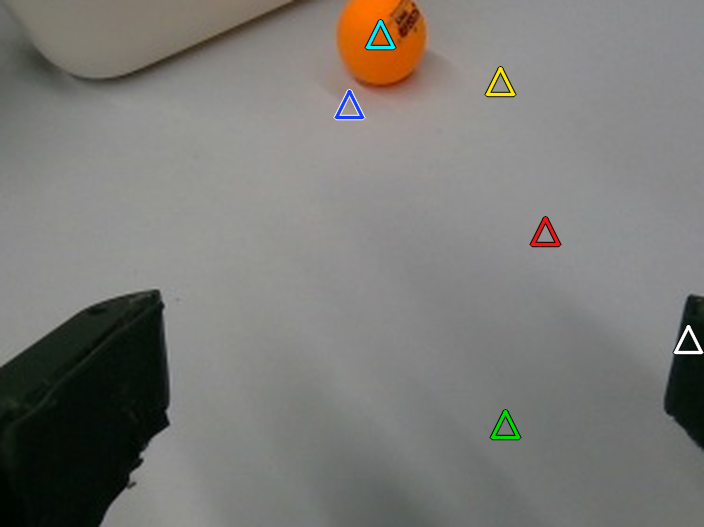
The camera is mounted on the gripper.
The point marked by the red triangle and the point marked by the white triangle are 4.1 inches apart.
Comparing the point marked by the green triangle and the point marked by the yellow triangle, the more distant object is the point marked by the yellow triangle.
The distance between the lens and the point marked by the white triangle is 3.3 inches.
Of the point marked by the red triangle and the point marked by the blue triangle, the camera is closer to the point marked by the red triangle.
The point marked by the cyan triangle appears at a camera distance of 8.5 inches.
